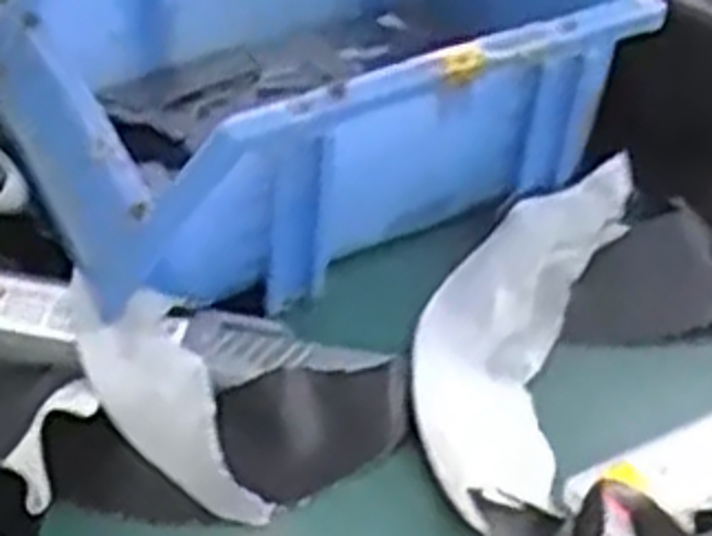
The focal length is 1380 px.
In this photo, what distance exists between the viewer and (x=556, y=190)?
43.6cm

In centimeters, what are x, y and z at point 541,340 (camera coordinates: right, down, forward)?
(5.5, 2.2, 41.3)

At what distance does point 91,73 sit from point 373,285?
0.12 metres

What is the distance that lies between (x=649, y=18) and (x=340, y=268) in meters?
0.12

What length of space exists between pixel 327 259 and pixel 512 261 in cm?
5.8

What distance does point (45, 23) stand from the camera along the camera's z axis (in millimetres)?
435

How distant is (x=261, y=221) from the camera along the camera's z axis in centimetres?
39.3

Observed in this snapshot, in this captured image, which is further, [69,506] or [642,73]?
[642,73]

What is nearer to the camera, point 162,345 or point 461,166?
point 162,345

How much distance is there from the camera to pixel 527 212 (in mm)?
432

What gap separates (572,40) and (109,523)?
7.39 inches

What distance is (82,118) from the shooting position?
402 millimetres

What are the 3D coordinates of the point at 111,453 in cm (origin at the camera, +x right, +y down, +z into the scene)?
(-6.6, 5.0, 37.1)

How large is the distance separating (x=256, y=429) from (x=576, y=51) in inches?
5.64

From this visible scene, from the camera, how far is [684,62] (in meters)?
0.43

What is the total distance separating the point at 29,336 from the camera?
0.39 metres

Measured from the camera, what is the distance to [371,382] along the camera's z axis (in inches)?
15.55

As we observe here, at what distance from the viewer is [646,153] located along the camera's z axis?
45.4 cm

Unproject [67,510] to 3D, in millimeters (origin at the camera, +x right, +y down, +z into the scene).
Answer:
(-76, 64, 363)

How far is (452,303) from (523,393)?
0.04m
